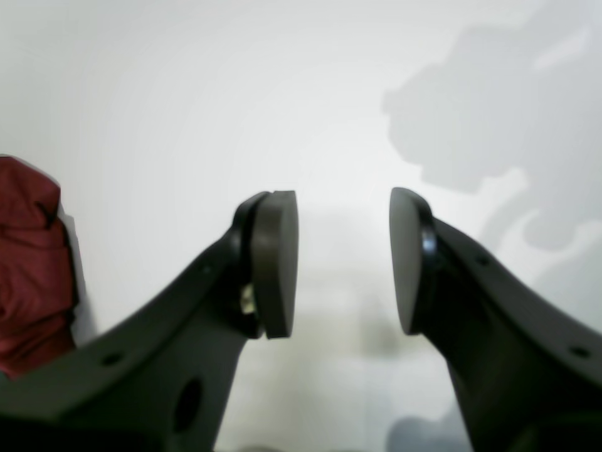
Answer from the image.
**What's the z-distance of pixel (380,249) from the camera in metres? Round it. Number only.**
0.21

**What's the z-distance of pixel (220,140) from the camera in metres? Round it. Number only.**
0.24

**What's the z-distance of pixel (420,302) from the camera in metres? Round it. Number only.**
0.08

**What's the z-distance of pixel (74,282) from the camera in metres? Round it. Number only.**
0.36

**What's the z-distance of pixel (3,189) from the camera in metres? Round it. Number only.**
0.32

